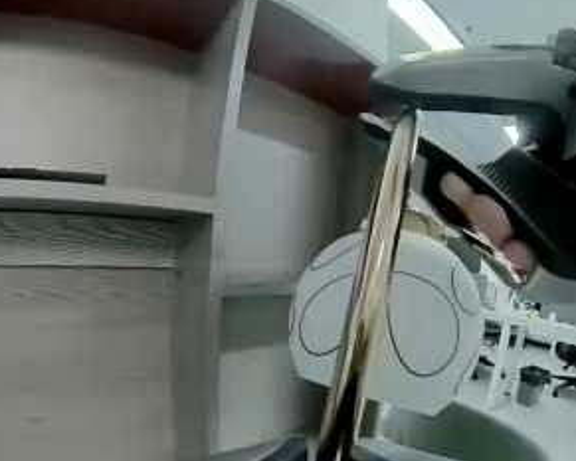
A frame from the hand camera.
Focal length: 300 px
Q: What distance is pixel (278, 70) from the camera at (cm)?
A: 40.0
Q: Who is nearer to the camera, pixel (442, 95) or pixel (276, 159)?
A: pixel (442, 95)
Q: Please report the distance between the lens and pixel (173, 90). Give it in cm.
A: 35.9
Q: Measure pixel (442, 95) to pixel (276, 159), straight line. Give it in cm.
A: 33.7
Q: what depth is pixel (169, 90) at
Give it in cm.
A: 35.7
